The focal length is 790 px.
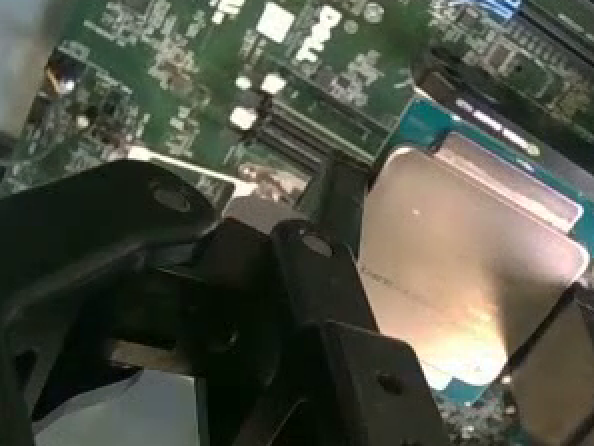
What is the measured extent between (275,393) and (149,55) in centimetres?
29.3

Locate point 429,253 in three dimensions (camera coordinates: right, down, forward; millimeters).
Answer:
(24, 5, 142)

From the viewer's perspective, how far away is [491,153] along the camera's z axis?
13.5cm

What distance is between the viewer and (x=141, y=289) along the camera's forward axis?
103 millimetres

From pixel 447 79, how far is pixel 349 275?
18.9cm

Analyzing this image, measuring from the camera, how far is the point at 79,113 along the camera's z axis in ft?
1.23

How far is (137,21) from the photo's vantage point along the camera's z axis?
36.0cm

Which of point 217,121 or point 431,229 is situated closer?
point 431,229

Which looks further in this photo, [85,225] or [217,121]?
[217,121]

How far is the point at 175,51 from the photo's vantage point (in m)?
0.36

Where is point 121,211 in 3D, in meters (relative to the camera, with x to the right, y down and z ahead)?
(-0.021, -0.001, 0.102)

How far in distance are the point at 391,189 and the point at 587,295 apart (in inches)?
1.71

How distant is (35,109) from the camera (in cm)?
38.4

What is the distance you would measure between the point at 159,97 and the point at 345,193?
253mm

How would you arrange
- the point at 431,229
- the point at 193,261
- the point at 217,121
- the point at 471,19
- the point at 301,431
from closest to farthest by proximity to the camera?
the point at 301,431, the point at 193,261, the point at 431,229, the point at 471,19, the point at 217,121

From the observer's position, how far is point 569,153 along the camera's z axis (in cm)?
29.4

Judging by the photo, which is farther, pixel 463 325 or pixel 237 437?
pixel 463 325

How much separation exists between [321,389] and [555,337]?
2.86 inches

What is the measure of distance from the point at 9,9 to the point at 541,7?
9.11 inches

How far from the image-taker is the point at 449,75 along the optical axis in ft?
0.94

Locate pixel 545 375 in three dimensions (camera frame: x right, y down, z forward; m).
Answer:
(0.045, 0.028, 0.138)

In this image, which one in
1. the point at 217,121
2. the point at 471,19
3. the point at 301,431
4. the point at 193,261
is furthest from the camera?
the point at 217,121

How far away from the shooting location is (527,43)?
335 millimetres
